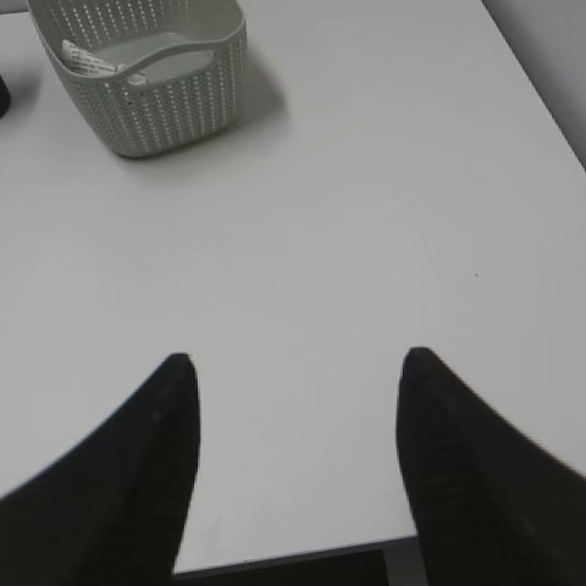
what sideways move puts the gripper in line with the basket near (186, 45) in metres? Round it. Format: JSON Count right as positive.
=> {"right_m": -0.08}
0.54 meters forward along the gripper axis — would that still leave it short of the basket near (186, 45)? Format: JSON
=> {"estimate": false}
